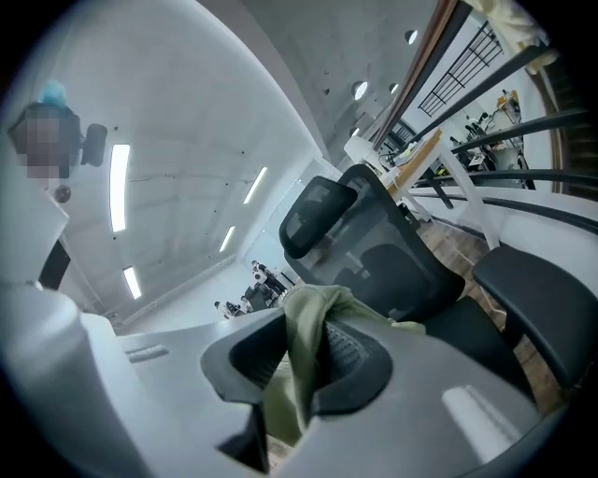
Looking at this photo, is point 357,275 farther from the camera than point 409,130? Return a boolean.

false

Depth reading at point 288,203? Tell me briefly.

It's 15.4 feet away.

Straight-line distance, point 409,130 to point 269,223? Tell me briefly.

Roughly 25.8 feet in a straight line.

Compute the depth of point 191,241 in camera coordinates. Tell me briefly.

I'd say 13.4 feet.

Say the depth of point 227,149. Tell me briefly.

9.4 feet or so.

